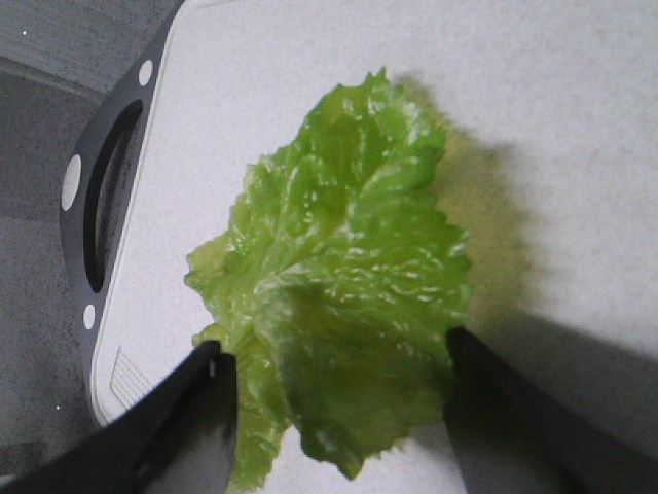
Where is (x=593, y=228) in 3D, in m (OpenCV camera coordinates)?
(0.057, -0.001, 0.109)

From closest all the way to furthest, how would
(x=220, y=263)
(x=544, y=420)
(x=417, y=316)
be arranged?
(x=544, y=420), (x=417, y=316), (x=220, y=263)

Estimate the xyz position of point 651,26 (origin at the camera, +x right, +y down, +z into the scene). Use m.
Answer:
(0.068, -0.044, 0.107)

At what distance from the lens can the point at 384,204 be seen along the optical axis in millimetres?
119

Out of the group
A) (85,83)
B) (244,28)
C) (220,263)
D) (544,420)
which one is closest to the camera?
(544,420)

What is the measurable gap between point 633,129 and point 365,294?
0.222 ft

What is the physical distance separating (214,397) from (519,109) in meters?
0.097

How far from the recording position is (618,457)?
0.218 feet

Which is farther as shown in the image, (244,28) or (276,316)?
(244,28)

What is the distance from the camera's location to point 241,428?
169 millimetres

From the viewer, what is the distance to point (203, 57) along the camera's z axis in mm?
245

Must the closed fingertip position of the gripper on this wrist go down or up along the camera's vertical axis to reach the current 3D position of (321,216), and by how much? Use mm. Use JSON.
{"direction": "up", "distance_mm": 37}

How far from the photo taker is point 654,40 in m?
0.106

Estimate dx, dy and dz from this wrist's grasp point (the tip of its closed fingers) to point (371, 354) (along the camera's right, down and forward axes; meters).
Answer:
(0.007, -0.005, 0.000)

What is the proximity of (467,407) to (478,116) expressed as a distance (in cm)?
7.5

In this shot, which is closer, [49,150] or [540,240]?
[540,240]

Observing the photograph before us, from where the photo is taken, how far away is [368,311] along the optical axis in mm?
121

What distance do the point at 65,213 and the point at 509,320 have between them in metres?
0.292

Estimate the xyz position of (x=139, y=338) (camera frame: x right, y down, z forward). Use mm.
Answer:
(-92, 50, 250)

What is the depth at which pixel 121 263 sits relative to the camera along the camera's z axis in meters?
0.276

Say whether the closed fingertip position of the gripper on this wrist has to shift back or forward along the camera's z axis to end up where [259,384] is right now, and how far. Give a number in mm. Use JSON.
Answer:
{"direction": "forward", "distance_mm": 34}

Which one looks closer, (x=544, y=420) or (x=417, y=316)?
(x=544, y=420)

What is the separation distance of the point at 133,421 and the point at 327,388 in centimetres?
4.7

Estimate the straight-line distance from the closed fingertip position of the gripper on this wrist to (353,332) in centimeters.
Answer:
1.0

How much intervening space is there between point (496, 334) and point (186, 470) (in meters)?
0.075

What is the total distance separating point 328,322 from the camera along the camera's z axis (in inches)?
4.94

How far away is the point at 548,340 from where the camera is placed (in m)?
0.113
